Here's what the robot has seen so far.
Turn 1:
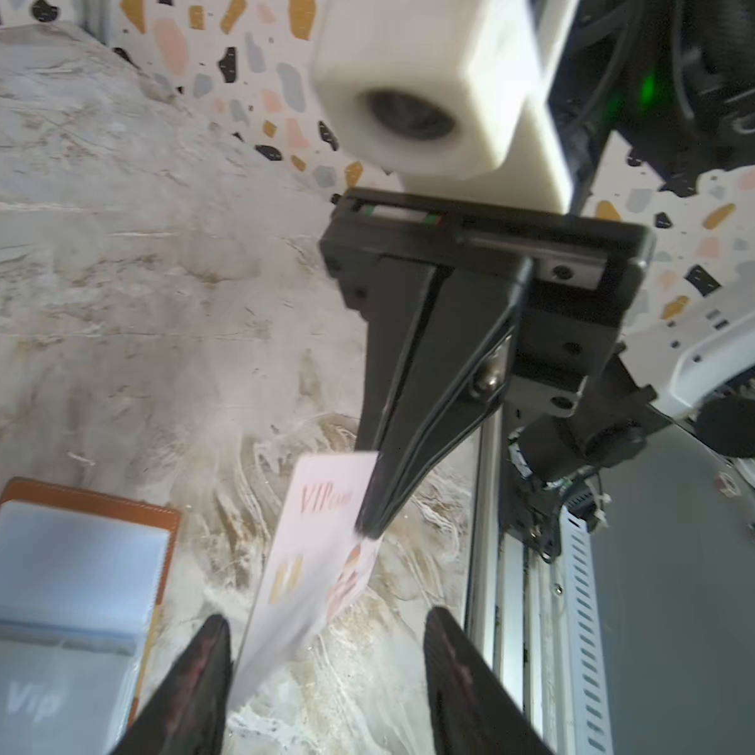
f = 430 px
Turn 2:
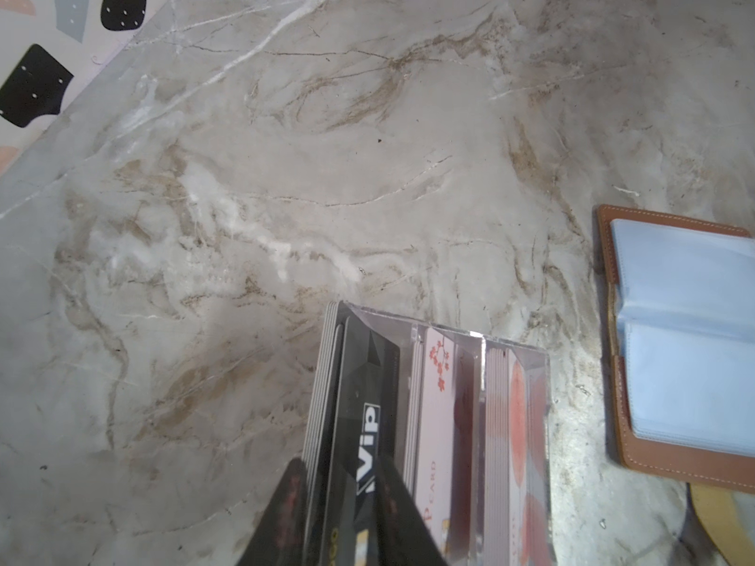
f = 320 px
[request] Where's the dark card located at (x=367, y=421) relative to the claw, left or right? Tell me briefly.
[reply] right
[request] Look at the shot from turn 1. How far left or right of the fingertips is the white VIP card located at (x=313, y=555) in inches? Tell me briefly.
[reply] Around 0.1 inches left.
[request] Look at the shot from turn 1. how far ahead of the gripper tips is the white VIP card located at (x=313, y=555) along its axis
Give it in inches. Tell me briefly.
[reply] Roughly 0.7 inches.
